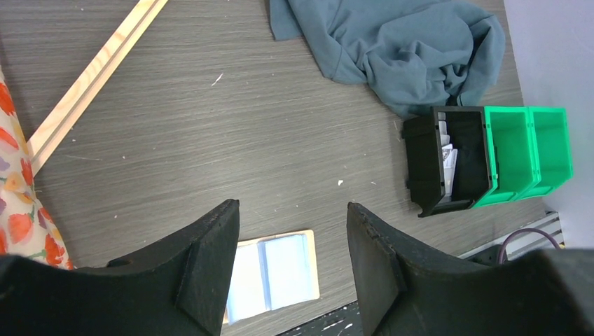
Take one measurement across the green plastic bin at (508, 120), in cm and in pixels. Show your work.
Real size ~ 17.8 cm
Edges: (506, 201), (516, 107)
Size in pixels = sqrt((516 - 506)**2 + (201 - 107)**2) = 95 px
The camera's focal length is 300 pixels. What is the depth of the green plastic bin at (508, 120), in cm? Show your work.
Depth = focal length * real size / size in pixels = 300 * 17.8 / 95 = 56.2 cm
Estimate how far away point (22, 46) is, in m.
0.342
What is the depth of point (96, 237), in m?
0.356
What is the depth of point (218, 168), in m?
0.416
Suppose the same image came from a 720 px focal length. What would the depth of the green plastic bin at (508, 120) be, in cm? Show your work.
Depth = focal length * real size / size in pixels = 720 * 17.8 / 95 = 134.9 cm
